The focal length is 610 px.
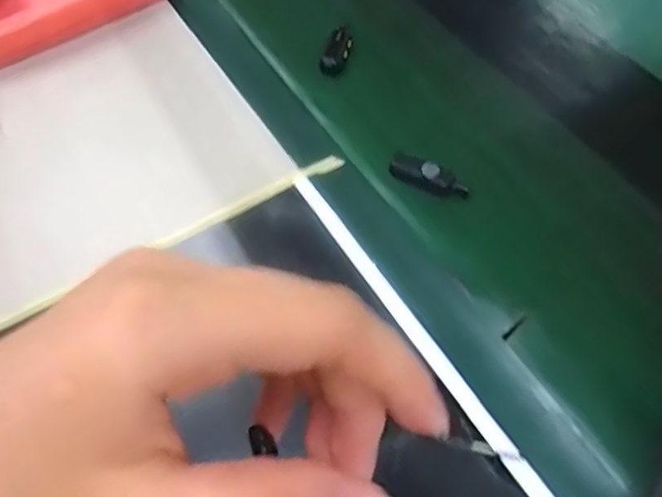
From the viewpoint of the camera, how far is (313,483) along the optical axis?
118 mm

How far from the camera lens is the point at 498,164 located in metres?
0.451

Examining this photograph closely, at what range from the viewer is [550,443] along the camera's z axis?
0.317 metres

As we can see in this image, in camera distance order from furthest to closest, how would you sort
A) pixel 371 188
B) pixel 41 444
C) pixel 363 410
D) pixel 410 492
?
pixel 371 188 > pixel 410 492 > pixel 363 410 > pixel 41 444

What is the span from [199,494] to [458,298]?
0.942ft

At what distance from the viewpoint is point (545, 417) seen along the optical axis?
32.1 centimetres

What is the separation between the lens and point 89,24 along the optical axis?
1.737 feet

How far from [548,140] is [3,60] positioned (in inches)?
18.03

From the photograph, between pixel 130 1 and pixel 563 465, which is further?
pixel 130 1

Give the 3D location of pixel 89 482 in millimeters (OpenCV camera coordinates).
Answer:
(-43, 41, 106)

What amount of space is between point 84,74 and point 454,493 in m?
0.440

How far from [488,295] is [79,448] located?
31.1cm

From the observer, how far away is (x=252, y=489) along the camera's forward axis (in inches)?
4.54

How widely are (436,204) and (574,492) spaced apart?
0.200 metres

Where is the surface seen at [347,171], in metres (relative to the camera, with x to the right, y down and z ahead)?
(0.012, -0.054, 0.429)

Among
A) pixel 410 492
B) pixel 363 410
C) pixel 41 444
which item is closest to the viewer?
pixel 41 444

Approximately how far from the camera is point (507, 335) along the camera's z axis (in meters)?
0.369

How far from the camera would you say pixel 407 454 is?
0.313m

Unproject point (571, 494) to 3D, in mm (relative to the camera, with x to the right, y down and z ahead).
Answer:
(120, 122, 308)

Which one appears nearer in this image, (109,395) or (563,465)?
(109,395)

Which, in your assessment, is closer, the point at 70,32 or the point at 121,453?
the point at 121,453

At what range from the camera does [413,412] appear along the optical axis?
130 mm

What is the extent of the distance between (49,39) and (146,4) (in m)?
0.090
